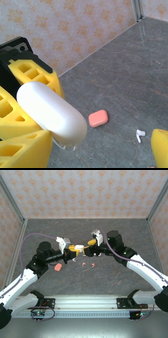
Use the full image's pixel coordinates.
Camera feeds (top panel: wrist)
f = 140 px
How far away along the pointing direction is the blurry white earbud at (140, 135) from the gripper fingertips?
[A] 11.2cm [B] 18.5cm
B
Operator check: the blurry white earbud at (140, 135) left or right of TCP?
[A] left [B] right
B
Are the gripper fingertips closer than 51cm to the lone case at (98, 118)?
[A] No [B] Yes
B
